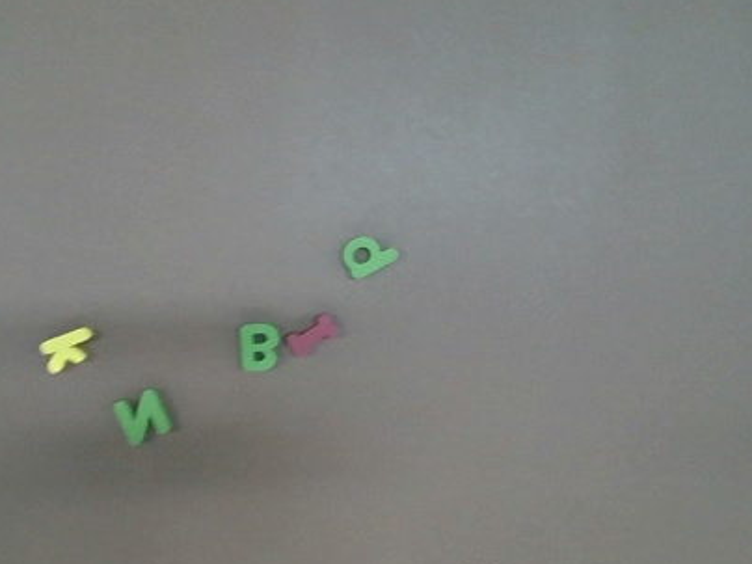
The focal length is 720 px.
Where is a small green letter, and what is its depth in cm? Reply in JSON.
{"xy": [257, 335], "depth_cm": 47.3}
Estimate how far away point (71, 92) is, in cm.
45.8
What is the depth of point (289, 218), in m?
0.466
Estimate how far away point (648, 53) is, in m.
0.449
